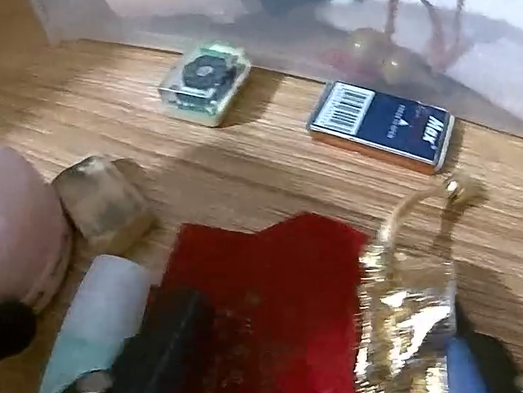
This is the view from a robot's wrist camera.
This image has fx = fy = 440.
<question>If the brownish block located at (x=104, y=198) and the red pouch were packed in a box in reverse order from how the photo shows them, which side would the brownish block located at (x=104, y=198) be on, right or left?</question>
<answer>right</answer>
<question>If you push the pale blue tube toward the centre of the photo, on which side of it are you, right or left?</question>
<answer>left</answer>
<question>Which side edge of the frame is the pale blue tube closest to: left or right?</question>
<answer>left</answer>
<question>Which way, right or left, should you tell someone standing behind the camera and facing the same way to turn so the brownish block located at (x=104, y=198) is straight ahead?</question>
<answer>left</answer>
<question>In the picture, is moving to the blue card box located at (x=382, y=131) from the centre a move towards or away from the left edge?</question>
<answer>away from</answer>
